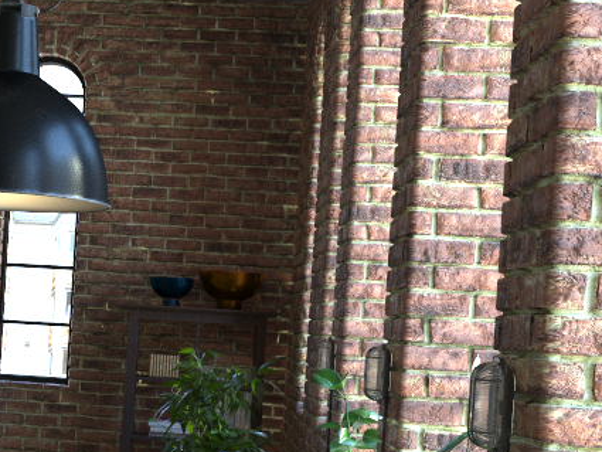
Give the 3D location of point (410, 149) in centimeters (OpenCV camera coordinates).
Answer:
(26, -19, 322)

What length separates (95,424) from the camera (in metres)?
6.52

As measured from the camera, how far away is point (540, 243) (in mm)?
1981

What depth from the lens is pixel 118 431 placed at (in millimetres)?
6533

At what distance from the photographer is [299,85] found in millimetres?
6749

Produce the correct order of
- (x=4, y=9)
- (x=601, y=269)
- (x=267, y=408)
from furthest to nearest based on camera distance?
1. (x=267, y=408)
2. (x=4, y=9)
3. (x=601, y=269)

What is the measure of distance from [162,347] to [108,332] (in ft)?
0.98

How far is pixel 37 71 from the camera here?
296 centimetres

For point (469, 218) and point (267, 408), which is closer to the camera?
point (469, 218)

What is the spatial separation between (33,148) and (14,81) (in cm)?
20

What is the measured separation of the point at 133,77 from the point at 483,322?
3912 millimetres

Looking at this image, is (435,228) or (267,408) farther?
(267,408)

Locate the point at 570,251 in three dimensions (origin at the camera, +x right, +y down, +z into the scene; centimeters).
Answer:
(38, 4, 193)

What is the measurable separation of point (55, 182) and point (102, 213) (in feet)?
12.7

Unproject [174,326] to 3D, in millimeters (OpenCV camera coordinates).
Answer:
(-658, 530, 6606)

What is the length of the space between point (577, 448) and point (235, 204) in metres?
4.83

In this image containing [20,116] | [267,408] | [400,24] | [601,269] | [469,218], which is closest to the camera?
[601,269]

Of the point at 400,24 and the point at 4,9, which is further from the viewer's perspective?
the point at 400,24

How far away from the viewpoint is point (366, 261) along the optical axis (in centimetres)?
437

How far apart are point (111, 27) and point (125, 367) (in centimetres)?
182

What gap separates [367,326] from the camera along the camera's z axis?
4344 millimetres

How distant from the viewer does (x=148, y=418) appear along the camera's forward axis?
21.5 ft

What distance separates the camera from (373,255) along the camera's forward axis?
4363 millimetres
